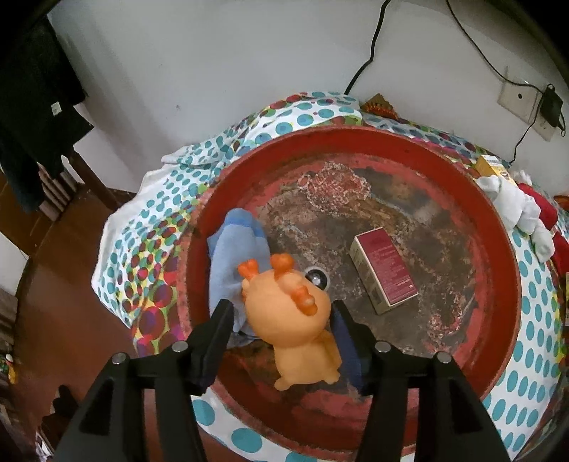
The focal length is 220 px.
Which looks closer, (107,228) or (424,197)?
(424,197)

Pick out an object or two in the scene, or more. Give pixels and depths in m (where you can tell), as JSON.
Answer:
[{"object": "blue sock", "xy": [238, 249], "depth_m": 0.153}, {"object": "orange toy animal", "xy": [288, 316], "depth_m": 0.102}, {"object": "round red tray", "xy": [498, 256]}, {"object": "maroon box", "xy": [384, 270], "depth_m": 0.148}]

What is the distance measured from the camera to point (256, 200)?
23.4cm

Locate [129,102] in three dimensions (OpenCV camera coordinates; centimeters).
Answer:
(-51.0, -47.9, 48.3)

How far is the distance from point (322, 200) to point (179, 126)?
0.567m

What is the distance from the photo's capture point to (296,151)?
0.810 ft

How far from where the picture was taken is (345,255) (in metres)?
0.191

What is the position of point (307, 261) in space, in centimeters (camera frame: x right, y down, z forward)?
(2.3, 1.5, 19.2)

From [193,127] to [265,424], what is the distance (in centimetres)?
66.8

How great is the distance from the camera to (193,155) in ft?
1.670

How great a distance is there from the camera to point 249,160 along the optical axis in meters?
0.221

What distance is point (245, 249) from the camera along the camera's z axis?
0.158 metres

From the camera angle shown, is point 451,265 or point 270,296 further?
point 451,265

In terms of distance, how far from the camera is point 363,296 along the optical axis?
0.170m

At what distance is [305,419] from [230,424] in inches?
2.34

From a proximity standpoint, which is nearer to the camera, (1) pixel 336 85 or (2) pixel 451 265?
(2) pixel 451 265

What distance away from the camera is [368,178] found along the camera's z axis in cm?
23.7

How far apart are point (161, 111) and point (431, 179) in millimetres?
700
